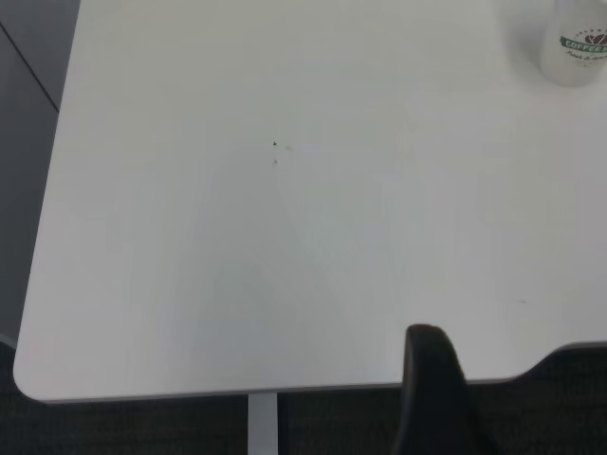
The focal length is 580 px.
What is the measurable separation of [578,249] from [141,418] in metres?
0.996

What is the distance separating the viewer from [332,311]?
487 mm

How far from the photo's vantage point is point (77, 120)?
0.580m

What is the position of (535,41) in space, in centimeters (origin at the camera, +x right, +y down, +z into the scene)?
(23.0, -19.8, 60.0)

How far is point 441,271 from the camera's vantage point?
49.8 cm

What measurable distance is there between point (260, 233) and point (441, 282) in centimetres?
16.4

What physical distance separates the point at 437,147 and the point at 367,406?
77.3cm

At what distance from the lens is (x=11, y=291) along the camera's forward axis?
0.925 meters

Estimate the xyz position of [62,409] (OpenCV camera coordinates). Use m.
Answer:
(-0.522, 0.371, 1.238)

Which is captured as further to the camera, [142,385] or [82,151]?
[82,151]

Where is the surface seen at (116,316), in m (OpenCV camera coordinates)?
(-0.163, 0.069, 0.492)

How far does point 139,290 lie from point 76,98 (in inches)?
8.88

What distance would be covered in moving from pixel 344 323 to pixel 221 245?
0.428ft

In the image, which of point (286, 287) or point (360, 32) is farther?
point (360, 32)

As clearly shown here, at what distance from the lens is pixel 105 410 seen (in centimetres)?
123.2

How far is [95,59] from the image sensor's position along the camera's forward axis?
0.613 metres

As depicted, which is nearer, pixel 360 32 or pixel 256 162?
pixel 256 162

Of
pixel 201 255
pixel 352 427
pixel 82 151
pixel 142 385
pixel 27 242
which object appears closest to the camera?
pixel 142 385

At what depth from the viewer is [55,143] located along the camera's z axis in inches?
22.40

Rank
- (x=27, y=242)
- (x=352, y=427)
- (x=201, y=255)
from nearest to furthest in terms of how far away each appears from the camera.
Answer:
(x=201, y=255) → (x=27, y=242) → (x=352, y=427)

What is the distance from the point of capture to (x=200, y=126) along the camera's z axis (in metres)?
0.571

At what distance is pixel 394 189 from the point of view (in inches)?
21.01

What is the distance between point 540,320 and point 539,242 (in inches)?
2.80
